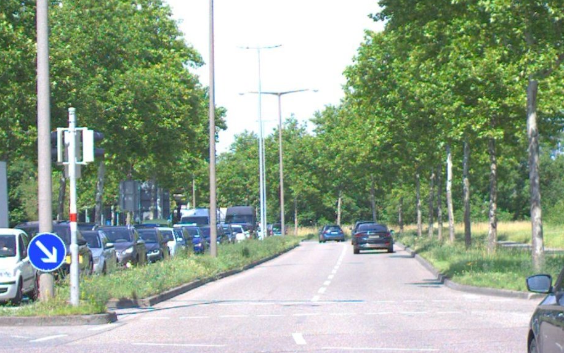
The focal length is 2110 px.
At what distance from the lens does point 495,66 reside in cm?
6469

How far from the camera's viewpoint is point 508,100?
2557 inches

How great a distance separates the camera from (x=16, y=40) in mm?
65823

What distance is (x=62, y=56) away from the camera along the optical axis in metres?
68.2

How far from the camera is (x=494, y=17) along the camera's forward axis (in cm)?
5464

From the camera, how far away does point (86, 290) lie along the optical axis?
127ft
